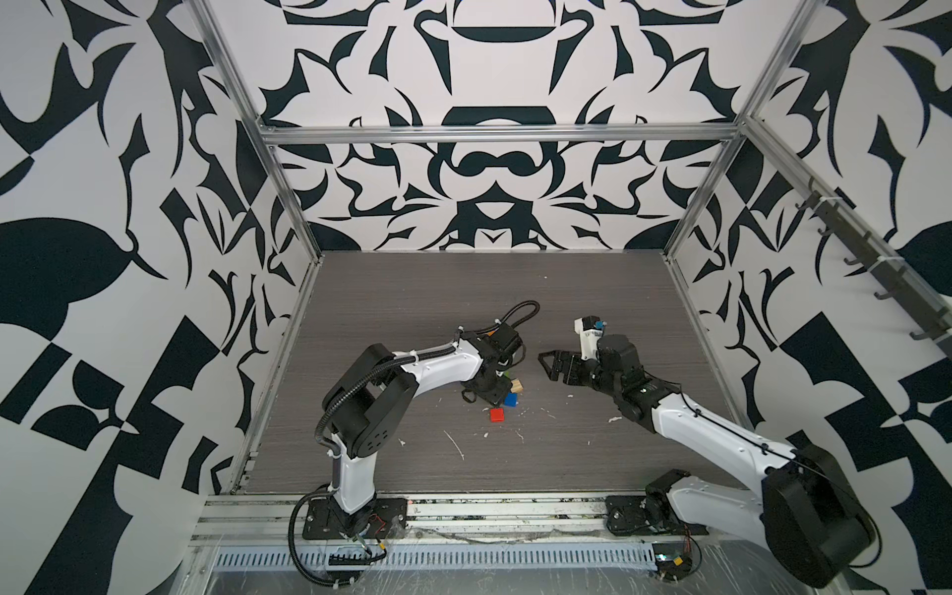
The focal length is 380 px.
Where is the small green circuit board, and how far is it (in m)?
(673, 561), 0.715 m
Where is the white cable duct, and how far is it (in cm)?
(579, 556), 71.5 cm
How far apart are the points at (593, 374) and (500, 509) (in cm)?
33.9
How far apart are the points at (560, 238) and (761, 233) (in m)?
0.535
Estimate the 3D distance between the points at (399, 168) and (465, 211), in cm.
23.5
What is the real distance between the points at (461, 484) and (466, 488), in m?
0.015
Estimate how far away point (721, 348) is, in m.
1.034
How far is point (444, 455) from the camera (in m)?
0.837
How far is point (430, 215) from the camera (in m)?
1.171
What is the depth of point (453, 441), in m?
0.855
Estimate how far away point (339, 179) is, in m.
1.073
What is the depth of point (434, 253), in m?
1.280
